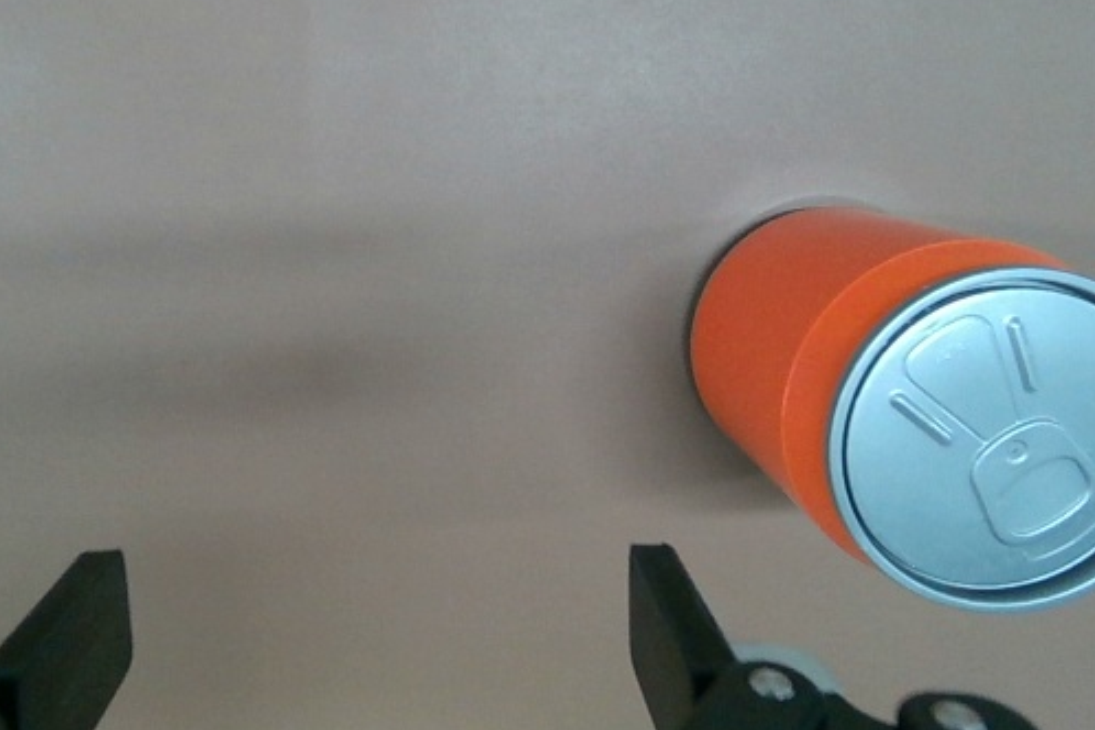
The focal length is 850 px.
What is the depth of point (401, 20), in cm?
55.6
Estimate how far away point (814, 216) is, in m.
0.53
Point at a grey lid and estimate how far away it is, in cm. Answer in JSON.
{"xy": [981, 454], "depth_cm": 38.4}
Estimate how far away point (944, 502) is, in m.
0.39
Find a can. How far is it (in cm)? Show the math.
Location: (926, 383)
Edges: (882, 571), (958, 234)
Size in pixels = sqrt((958 - 882)^2 + (571 - 234)^2) = 345 px
Actual size ≈ 16.4 cm
Depth = focal length * actual size / size in pixels = 850 * 16.4 / 345 = 40.4 cm
